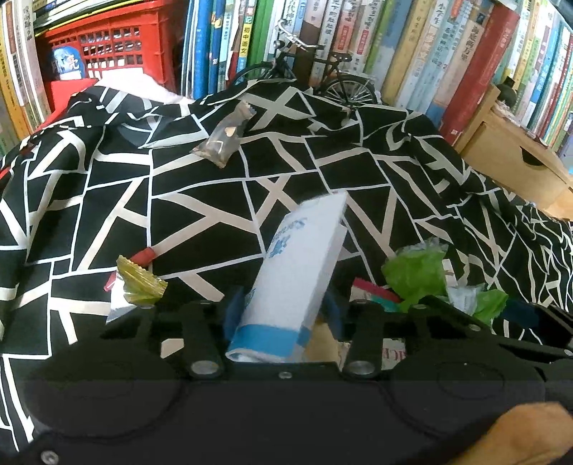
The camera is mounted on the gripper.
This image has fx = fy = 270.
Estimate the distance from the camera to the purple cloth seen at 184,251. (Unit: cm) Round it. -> There isn't a purple cloth in this view.
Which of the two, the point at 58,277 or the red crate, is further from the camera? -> The red crate sits farther back.
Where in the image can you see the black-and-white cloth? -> 201,200
